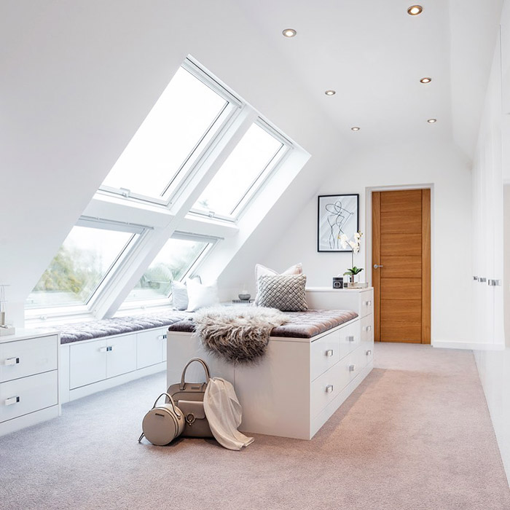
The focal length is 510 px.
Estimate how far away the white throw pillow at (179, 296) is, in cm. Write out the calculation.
Edge pixels: (179, 281), (179, 310)
Real size ~ 30.5 cm
Size in the image = 310 - 281 = 29 px
Distance from the camera = focal length * real size / size in the image = 510 * 30.5 / 29 = 536.4 cm
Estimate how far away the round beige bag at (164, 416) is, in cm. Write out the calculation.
Edge pixels: (163, 392), (163, 446)
Real size ~ 27.3 cm
Size in the image = 446 - 392 = 54 px
Distance from the camera = focal length * real size / size in the image = 510 * 27.3 / 54 = 257.8 cm
